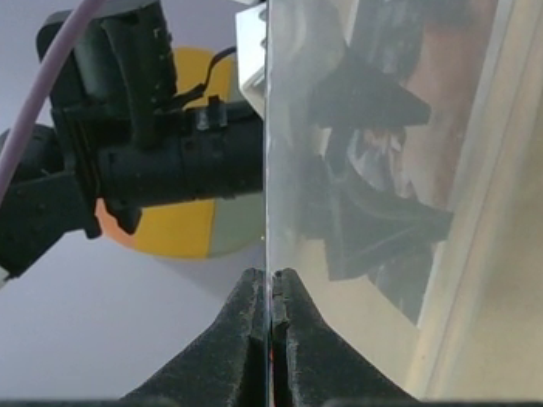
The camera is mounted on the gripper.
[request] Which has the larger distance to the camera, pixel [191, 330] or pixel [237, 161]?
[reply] For pixel [191, 330] versus pixel [237, 161], the deeper object is pixel [191, 330].
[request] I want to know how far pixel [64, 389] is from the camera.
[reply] Pixel [64, 389] lies at roughly 83.3cm from the camera.
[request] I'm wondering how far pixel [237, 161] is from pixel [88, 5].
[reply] The estimated distance from pixel [237, 161] to pixel [88, 5] is 11.5cm.
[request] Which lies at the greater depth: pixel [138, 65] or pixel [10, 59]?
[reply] Of the two, pixel [138, 65] and pixel [10, 59], the farther is pixel [10, 59].
